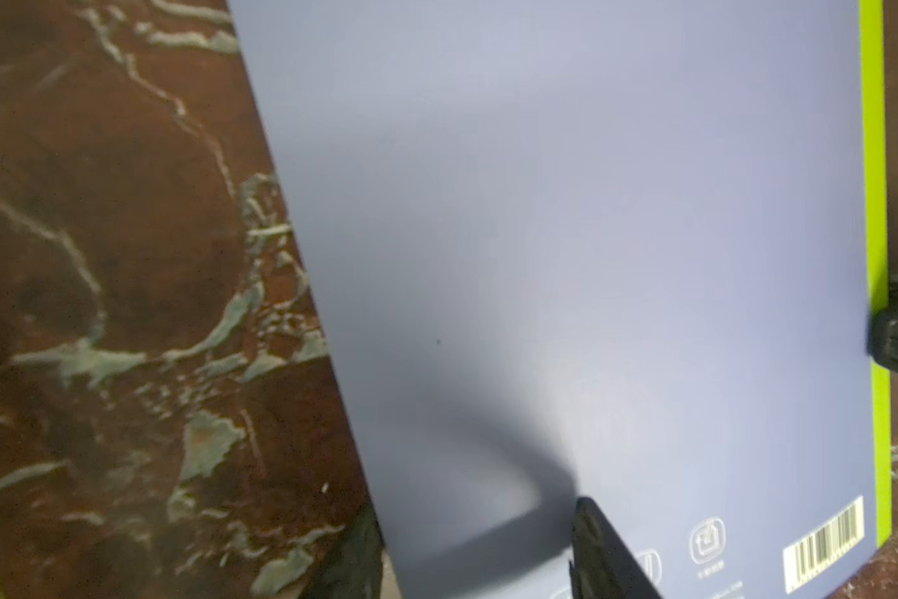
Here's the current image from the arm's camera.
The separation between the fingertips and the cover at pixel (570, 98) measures 8.5 cm.
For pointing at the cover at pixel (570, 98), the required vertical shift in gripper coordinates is up.
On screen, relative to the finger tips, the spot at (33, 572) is lower.
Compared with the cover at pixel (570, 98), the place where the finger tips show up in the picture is lower.
